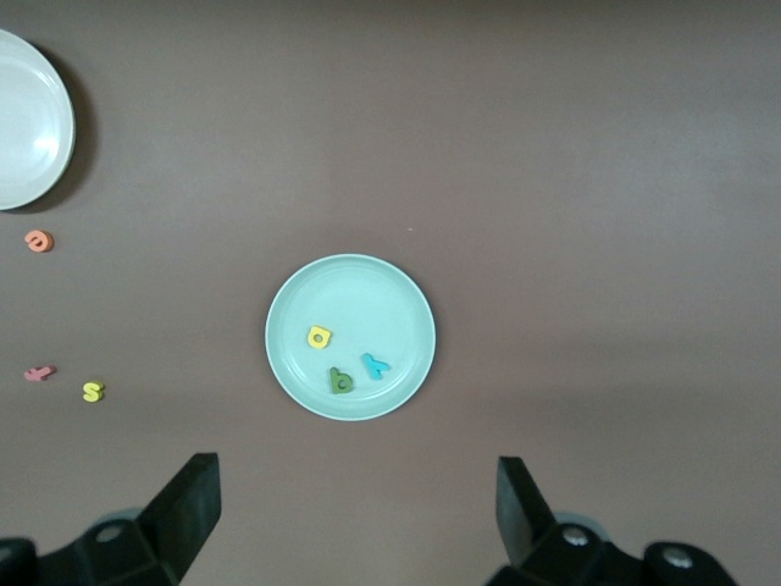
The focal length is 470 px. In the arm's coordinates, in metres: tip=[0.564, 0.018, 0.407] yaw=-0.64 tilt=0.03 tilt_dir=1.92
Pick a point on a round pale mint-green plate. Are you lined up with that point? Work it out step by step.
Round pale mint-green plate: at (372, 308)
Where the gripper would land: (391, 311)
Gap right in the picture ≈ -0.022 m
Gap up in the picture ≈ 0.005 m
Picture right, in the arm's axes = (cos(yaw), sin(yaw)) = (cos(-0.64), sin(-0.64)) = (0.802, -0.597)
Picture up, in the arm's axes = (-sin(yaw), cos(yaw)) = (0.597, 0.802)
Move = gap right · picture right + gap up · picture up = -0.022 · (0.802, -0.597) + 0.005 · (0.597, 0.802) = (-0.015, 0.017) m
Target = tip + move = (0.564, 0.018) + (-0.015, 0.017) = (0.549, 0.035) m
Length of the move = √((-0.015)² + 0.017²) = 0.023 m
Lined up (within 0.02 m)? 0.023 ≥ 0.02, so no
